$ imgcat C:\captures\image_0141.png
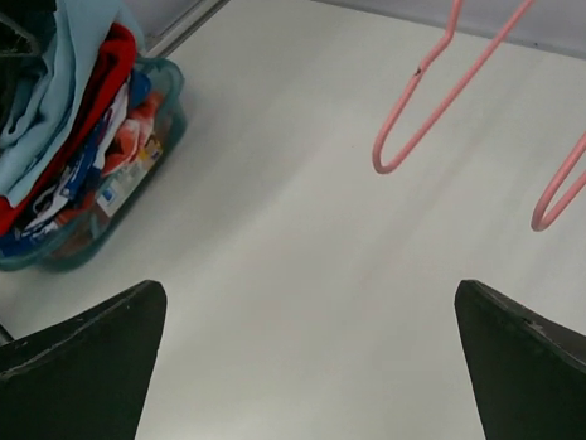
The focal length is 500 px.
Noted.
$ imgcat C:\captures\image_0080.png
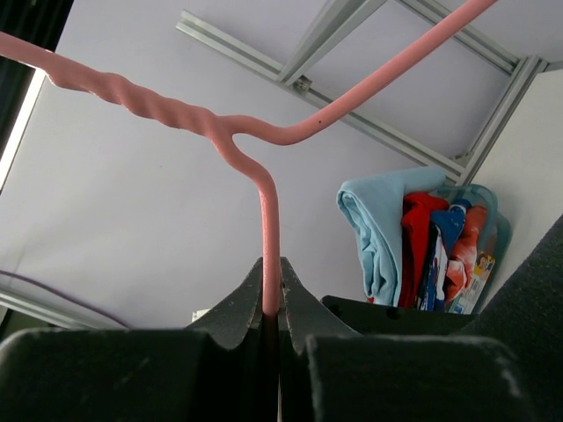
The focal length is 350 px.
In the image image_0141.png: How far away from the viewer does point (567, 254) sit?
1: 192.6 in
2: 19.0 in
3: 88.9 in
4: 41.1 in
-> 2
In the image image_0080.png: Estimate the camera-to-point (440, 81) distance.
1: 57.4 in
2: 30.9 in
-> 2
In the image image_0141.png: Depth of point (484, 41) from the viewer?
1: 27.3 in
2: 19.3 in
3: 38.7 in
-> 1
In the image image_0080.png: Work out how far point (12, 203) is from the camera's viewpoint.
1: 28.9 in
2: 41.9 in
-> 1
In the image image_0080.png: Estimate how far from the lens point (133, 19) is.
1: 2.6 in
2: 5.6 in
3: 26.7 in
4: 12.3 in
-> 3
